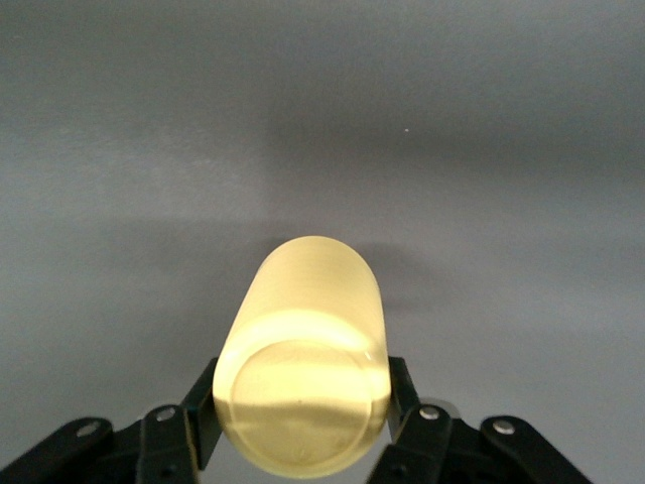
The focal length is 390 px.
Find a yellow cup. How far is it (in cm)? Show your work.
Location: (300, 380)
Edges: (231, 326), (389, 392)
Span in pixels = √((389 − 231)² + (392 − 326)²) = 171 px
Actual span ≈ 5.7 cm
Distance = focal length × actual span / span in pixels = 390 × 5.7 / 171 = 13.0 cm
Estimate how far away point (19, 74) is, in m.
0.238
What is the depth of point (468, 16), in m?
0.232
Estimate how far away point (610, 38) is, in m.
0.234
